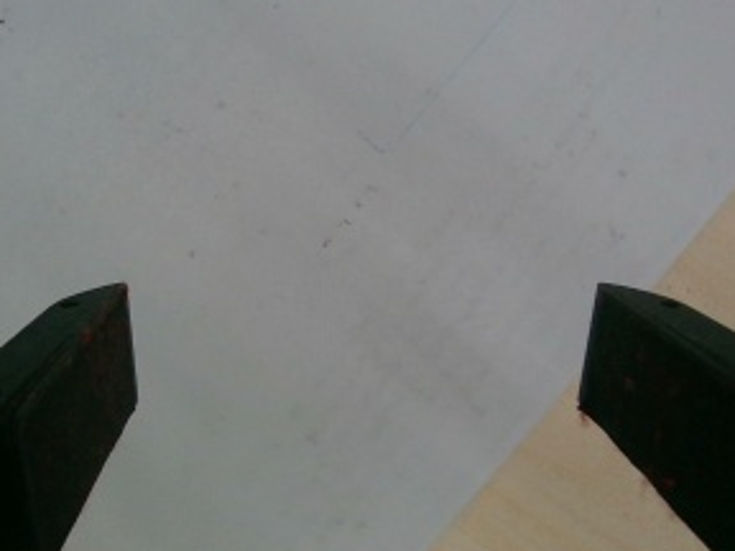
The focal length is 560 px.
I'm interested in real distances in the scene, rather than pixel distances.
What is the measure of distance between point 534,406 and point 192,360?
0.482 feet

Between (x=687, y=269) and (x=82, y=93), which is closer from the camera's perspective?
(x=82, y=93)

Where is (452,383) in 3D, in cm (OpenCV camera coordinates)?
(3.5, 4.6, 24.1)

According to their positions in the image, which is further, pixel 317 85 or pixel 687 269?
pixel 687 269

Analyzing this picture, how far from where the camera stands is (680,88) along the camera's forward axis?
0.254 meters

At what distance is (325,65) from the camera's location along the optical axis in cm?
24.2

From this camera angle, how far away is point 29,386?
62mm

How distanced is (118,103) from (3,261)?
0.283 ft

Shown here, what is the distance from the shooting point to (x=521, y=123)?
0.812 ft

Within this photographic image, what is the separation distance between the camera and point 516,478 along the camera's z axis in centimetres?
26.0

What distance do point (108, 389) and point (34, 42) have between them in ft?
0.725

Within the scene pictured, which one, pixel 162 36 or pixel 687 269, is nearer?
pixel 162 36

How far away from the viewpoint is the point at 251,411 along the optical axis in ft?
0.765

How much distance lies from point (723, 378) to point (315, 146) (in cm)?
19.4

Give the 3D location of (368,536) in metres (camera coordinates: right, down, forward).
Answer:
(0.000, 0.111, 0.235)

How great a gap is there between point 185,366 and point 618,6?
0.799ft

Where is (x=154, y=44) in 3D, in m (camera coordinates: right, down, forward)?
(-0.094, -0.102, 0.236)

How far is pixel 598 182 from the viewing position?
0.249 metres

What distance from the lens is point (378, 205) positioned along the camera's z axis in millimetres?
241

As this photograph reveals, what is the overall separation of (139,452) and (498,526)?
6.48 inches

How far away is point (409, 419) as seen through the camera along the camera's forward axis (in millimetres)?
239
